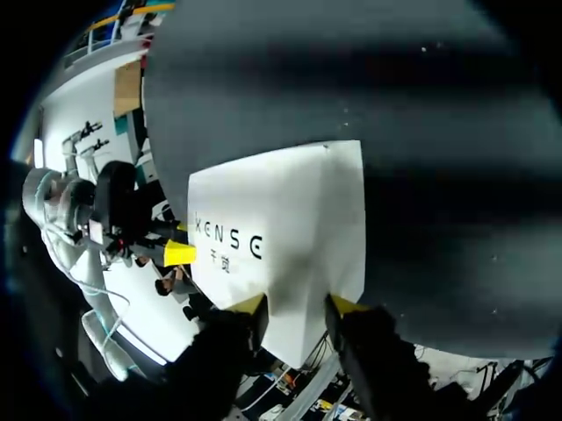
farther from camera (the box at 281,220 vs the spot at pixel 241,144): The spot at pixel 241,144.
depth to the spot at pixel 386,178: 0.110 meters.
camera-to-spot at pixel 266,239 distance: 0.108 meters.
range offset the spot at pixel 187,337 behind the spot at pixel 234,86: 2.471 meters.
the spot at pixel 214,289 depth value: 0.173 meters.
